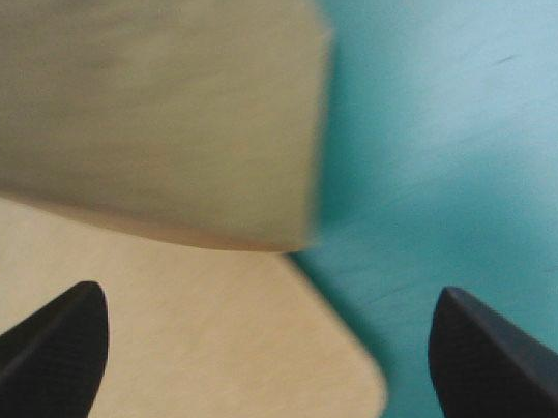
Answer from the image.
Find which of the surface at (x=528, y=53) and the surface at (x=10, y=363) lies farther from the camera. Answer: The surface at (x=528, y=53), it's more distant.
Identify whichever of the surface at (x=521, y=60) and the surface at (x=203, y=326) lies farther from the camera. Answer: The surface at (x=203, y=326) lies farther out.
Could you estimate how far the surface at (x=403, y=9) is from the camera? Answer: 22.4 centimetres or so.
From the camera's viewpoint, is the surface at (x=318, y=369) closer in than the surface at (x=37, y=251)? Answer yes or no. Answer: Yes.
